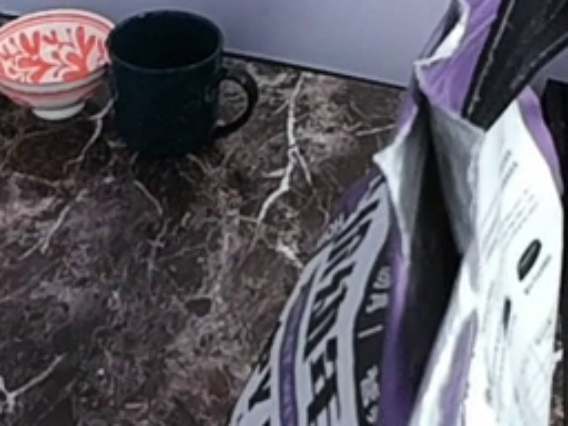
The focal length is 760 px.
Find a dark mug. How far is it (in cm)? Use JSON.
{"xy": [169, 80], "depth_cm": 52.6}
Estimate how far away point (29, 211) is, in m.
0.516
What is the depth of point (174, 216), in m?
0.534
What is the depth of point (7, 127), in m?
0.579
